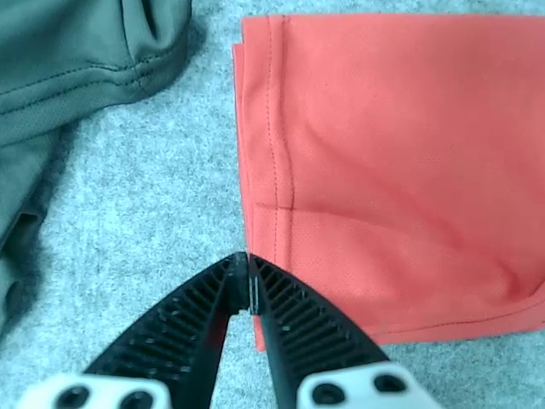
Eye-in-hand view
### Depth estimate for point (531, 48), please. In inches, please. Return JSON.
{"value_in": 6.5}

### depth of the red shirt at (392, 169)
In inches, please. Return JSON.
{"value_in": 6.7}

### how far away is point (357, 221) from the camera in this shot
In inches, please. Return JSON.
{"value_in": 6.9}

### For this image, is point (43, 140) less than 3 inches away from the camera? Return JSON.
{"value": false}

### From where this photo was taken, how far away is point (199, 66)? In inches, please. Return JSON.
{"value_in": 6.9}

### In three-dimensional space, how far apart are point (357, 221) and the red shirt at (392, 169)? In inches, please. Return JSON.
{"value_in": 1.1}

### What's the distance between point (158, 176) and point (264, 366)? In inches, please. Return JSON.
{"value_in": 4.1}

